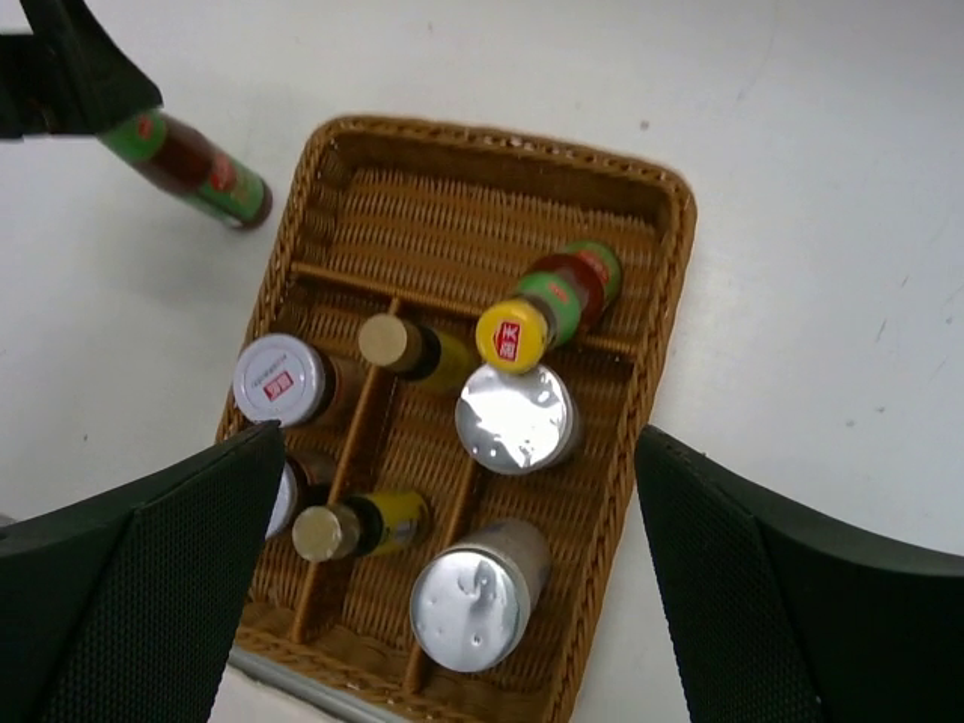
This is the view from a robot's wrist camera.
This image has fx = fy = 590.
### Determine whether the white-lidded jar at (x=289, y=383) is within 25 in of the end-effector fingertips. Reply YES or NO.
YES

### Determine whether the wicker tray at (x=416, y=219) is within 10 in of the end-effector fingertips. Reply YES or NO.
NO

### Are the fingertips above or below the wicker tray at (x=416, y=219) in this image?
below

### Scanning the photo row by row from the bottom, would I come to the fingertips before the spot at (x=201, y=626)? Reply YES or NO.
NO

